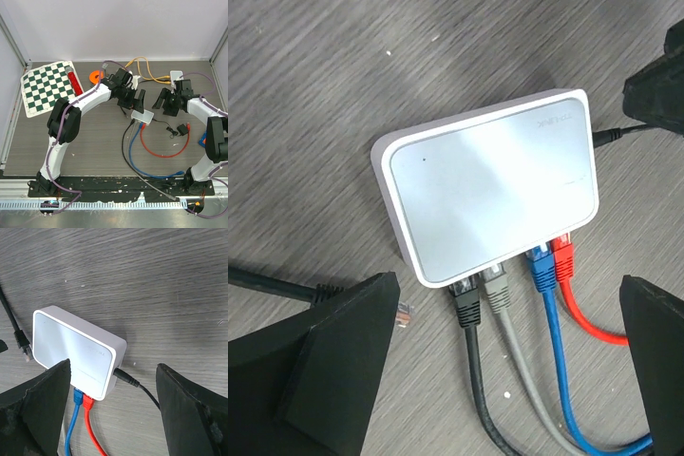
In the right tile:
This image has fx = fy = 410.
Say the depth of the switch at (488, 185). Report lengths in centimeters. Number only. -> 18.4
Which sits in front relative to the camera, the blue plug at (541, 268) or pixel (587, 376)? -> blue plug at (541, 268)
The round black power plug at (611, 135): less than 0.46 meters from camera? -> yes
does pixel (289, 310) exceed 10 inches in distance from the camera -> no
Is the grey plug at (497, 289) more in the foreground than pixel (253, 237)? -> no
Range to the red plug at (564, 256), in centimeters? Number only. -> 22.3
